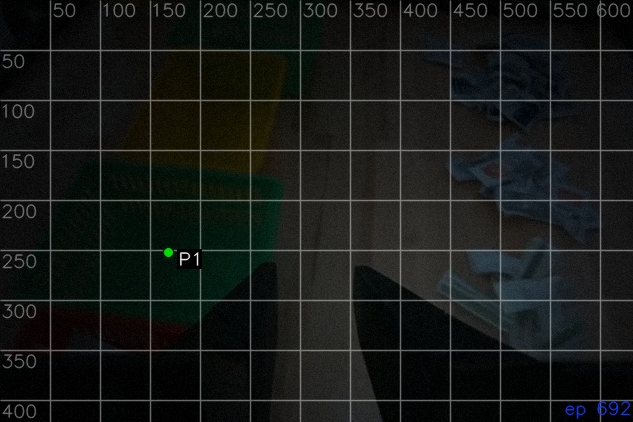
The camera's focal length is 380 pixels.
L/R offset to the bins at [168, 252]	10.5cm to the left
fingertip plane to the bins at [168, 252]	17.7cm
